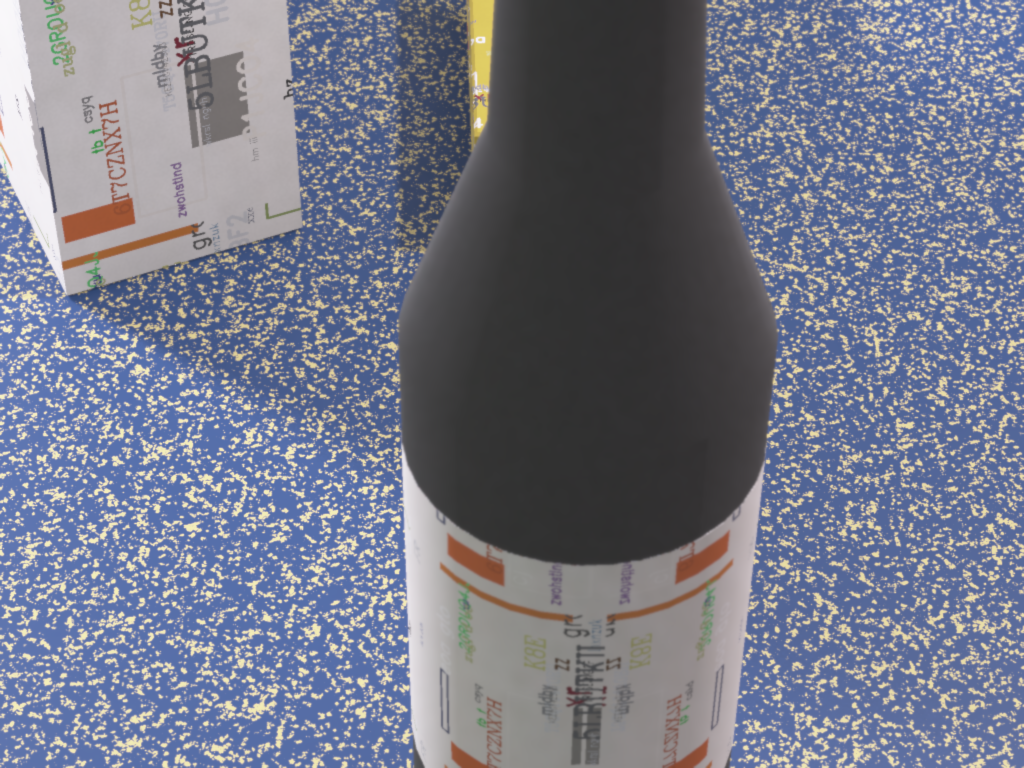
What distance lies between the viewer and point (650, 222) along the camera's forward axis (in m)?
0.35

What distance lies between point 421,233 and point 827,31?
14.0cm

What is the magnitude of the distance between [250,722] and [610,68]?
0.704 feet

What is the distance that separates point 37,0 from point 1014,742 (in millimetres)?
263

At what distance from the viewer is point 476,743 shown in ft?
1.37

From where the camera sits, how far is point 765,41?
0.67m

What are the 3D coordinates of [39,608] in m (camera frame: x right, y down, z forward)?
(-0.102, 0.048, 0.521)

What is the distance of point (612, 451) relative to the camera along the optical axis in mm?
361

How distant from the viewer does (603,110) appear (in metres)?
0.33

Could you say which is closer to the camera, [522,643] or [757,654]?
[522,643]

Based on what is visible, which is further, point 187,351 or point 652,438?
point 187,351

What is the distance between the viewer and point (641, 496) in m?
0.37

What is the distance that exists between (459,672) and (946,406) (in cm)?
19.8

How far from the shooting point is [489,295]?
35.6cm

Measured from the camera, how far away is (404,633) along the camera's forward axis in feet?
1.70

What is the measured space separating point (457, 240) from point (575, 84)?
39mm

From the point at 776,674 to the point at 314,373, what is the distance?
137mm

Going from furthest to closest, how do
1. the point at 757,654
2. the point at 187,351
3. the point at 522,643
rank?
the point at 187,351
the point at 757,654
the point at 522,643

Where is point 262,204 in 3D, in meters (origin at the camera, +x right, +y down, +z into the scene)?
(-0.062, -0.044, 0.600)

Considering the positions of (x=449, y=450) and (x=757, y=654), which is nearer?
(x=449, y=450)

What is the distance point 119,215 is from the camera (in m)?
0.58

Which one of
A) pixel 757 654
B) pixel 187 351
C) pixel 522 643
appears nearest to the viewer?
pixel 522 643

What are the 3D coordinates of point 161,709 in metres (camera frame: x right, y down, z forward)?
(-0.073, 0.067, 0.502)
